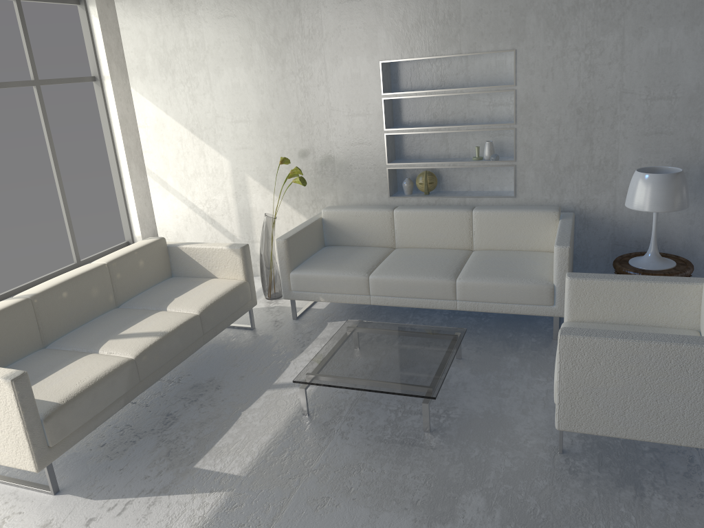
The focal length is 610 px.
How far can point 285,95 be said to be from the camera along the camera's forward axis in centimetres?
465

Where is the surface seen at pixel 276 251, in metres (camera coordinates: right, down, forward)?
(-0.58, -0.09, 4.63)

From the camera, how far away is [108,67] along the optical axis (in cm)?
602

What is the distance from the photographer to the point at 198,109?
16.3 feet

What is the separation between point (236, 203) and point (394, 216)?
1475mm

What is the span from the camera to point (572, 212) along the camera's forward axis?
13.6 ft

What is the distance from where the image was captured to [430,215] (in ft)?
14.1

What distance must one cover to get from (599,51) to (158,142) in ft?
11.5

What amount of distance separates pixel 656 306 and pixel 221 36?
11.8 ft

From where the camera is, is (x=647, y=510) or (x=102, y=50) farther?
(x=102, y=50)

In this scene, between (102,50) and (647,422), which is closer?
(647,422)

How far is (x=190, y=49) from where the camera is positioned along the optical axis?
481 centimetres

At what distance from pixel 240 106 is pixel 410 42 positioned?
4.75ft

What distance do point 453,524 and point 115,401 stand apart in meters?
1.69

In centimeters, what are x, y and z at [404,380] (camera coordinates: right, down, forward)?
(26, 57, 296)

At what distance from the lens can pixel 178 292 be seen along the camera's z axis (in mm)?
3877

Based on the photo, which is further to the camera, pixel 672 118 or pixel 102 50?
pixel 102 50

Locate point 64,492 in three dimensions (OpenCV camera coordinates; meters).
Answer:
(-1.25, 1.00, 2.66)

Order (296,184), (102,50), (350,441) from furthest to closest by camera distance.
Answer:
(102,50)
(296,184)
(350,441)

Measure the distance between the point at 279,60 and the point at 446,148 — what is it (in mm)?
1415

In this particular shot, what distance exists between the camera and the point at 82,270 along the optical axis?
355 cm

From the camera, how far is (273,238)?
15.0 feet

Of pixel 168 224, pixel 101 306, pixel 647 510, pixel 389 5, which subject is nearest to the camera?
pixel 647 510
